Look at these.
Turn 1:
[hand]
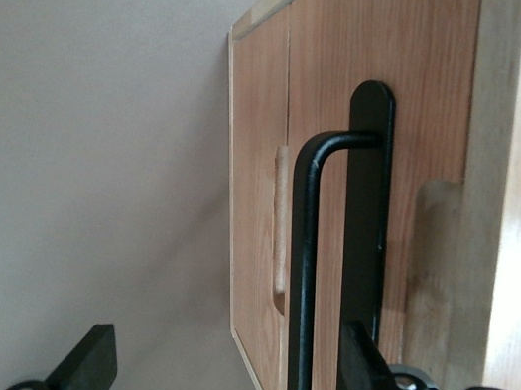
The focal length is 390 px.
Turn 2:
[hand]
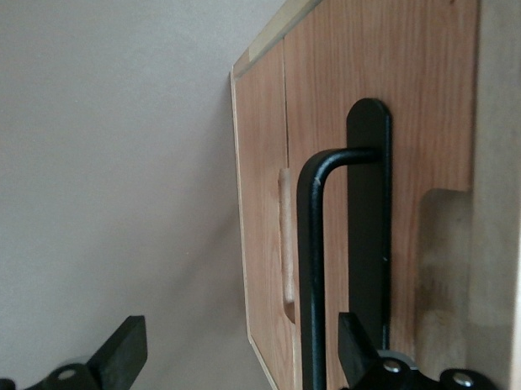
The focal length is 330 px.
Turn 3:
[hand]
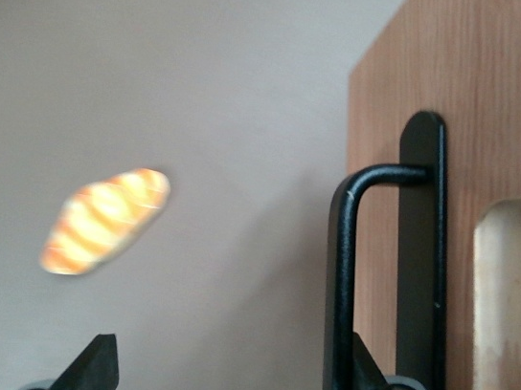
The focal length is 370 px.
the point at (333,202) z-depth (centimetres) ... 14
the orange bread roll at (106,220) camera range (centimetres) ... 34
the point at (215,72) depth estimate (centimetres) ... 37
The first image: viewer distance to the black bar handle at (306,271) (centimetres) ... 16
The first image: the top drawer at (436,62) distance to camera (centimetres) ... 13
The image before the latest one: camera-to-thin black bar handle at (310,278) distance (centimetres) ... 13
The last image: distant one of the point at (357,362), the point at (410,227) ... point at (410,227)
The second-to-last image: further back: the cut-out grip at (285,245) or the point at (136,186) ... point at (136,186)
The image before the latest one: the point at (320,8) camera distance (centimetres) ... 17
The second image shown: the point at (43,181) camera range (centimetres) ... 32
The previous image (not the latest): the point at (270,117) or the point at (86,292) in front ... point at (270,117)
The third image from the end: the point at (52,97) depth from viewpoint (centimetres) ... 33
